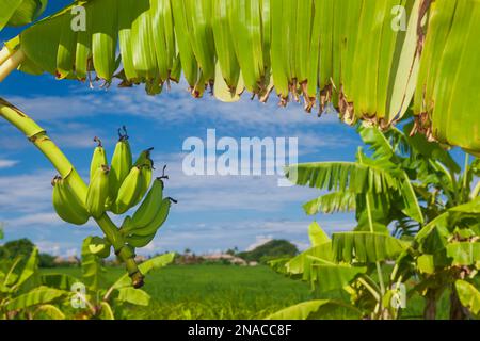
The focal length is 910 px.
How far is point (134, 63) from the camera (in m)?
1.942
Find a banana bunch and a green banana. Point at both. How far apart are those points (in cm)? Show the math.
Banana bunch: pixel (147, 216), depth: about 189.6 cm
Green banana: pixel (120, 165), depth: about 190.2 cm
Offset across the image: about 12.2 cm
Depth offset = 190.2 - 189.6 = 0.6 cm
Total distance = sqrt(offset across the image^2 + depth offset^2) = sqrt(12.2^2 + 0.6^2) = 12.2 cm
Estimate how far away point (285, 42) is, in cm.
189.7
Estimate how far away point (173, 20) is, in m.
1.953
